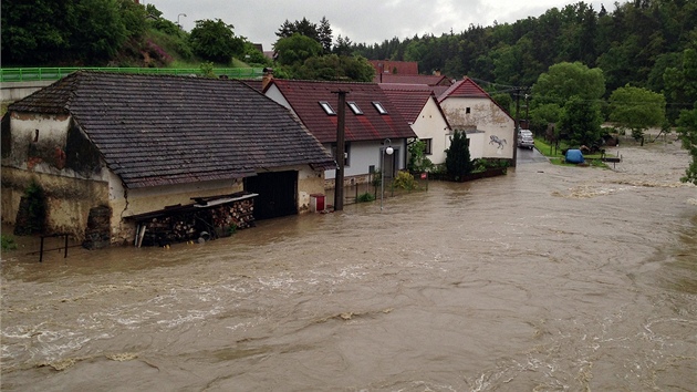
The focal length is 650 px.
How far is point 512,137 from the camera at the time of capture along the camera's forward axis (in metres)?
43.2

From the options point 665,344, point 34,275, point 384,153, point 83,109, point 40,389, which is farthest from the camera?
point 384,153

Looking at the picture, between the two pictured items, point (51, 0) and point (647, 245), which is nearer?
point (647, 245)

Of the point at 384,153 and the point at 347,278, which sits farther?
the point at 384,153

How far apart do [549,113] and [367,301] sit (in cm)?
5696

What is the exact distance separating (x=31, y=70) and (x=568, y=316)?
2854cm

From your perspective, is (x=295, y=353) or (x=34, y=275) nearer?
(x=295, y=353)

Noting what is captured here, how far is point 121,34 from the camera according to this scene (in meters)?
43.5

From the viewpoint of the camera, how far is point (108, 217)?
18.5m

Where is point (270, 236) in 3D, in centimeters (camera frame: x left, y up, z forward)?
(254, -132, 2120)

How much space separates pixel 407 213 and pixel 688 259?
33.1 feet

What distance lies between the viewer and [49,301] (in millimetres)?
14266

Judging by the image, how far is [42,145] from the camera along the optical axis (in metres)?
19.9

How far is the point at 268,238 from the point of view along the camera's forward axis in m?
20.9

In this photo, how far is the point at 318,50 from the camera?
61438 mm

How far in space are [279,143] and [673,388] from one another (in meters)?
16.3

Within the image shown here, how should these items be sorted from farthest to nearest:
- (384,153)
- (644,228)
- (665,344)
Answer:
(384,153), (644,228), (665,344)

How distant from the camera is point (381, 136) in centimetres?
3219

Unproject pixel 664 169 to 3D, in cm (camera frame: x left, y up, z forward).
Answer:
(-2084, 172, 4288)

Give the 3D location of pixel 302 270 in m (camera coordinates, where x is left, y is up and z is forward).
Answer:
(1.22, -1.99, 17.31)

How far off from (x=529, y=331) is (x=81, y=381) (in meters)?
8.62

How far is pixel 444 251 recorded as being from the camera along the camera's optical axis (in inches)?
772

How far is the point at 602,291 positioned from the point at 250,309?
8.77 meters
